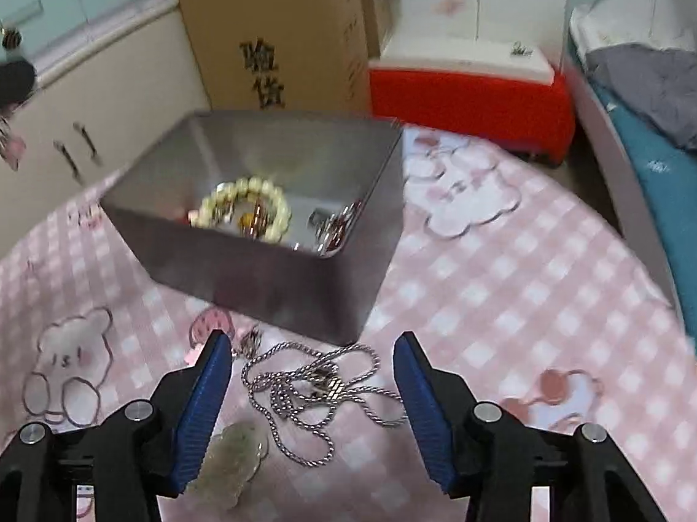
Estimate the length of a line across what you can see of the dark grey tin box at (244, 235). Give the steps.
Real size ≈ 11.4 cm
Endpoints: (220, 306), (287, 111)
Apparent size = √((287 - 220)² + (306 - 111)²) = 206 px
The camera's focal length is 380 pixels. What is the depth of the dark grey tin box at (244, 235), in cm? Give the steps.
Depth = focal length × real size / apparent size = 380 × 11.4 / 206 = 21.0 cm
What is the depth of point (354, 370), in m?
0.17
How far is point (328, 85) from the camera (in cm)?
97.6
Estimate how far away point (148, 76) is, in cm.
88.6
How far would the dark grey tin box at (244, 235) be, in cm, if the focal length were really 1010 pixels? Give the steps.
Depth = focal length × real size / apparent size = 1010 × 11.4 / 206 = 55.9 cm
